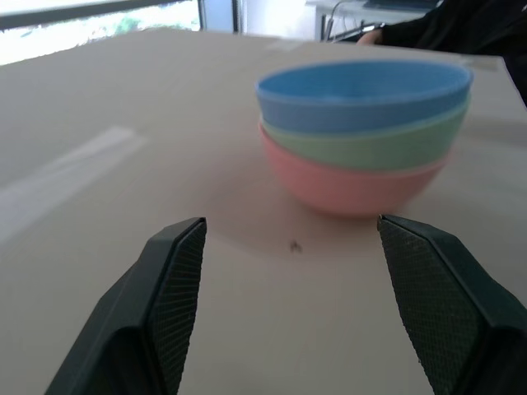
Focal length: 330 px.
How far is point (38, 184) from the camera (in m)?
0.279
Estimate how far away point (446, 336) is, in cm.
6.6
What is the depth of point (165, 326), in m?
0.065
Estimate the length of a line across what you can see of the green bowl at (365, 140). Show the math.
Real size ≈ 10.6 cm
Opposite edges: (285, 148), (456, 133)
Size in pixels = sqrt((456 - 285)^2 + (148 - 133)^2) = 172 px
